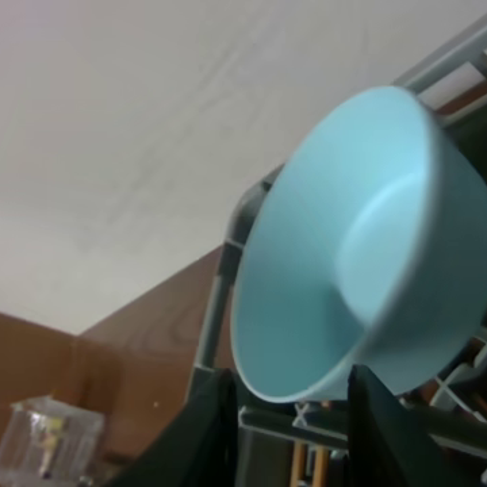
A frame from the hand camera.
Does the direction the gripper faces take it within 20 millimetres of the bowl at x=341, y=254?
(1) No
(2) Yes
(1) No
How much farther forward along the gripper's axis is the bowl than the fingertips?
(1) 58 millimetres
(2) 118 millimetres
(2) 118 millimetres
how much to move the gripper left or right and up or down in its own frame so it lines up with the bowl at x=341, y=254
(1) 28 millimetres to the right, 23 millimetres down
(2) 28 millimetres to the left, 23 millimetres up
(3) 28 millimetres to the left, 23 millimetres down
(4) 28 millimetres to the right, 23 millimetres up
(1) 28 millimetres to the right, 23 millimetres down
